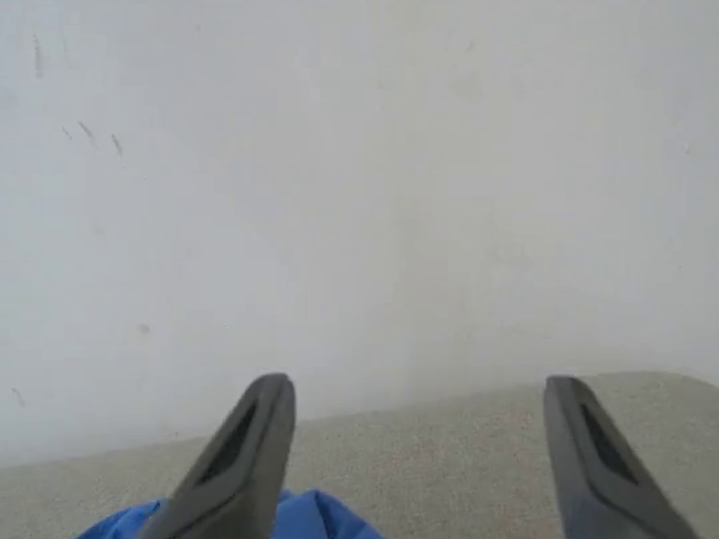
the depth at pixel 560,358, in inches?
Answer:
Maybe 22.8in.
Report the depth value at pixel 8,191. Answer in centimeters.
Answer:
51.6cm, roughly.
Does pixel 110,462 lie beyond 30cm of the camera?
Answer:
yes
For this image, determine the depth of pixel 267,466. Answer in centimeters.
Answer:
9.3cm from the camera.
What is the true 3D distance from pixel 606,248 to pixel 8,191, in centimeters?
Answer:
Roughly 46.7cm in a straight line.
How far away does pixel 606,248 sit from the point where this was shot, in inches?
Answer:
Close to 21.2in.
